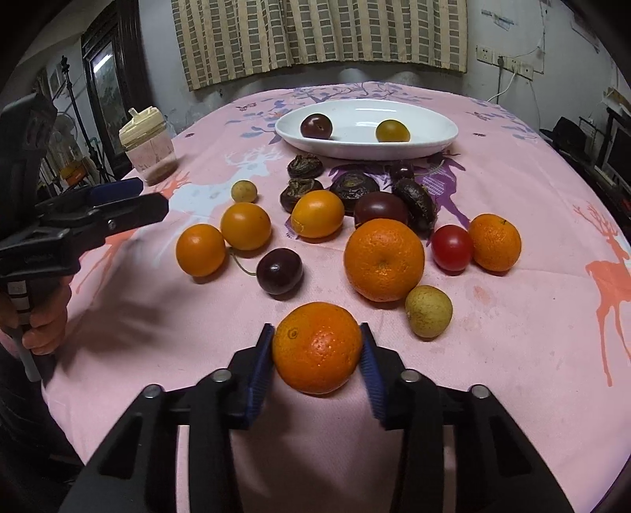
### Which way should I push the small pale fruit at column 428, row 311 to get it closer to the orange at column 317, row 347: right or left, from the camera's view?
left

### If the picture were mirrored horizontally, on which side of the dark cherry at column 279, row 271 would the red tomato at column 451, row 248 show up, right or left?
left

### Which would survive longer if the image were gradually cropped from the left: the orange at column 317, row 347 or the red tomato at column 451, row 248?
the red tomato

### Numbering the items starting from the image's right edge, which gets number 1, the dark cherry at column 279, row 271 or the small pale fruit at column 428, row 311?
the small pale fruit

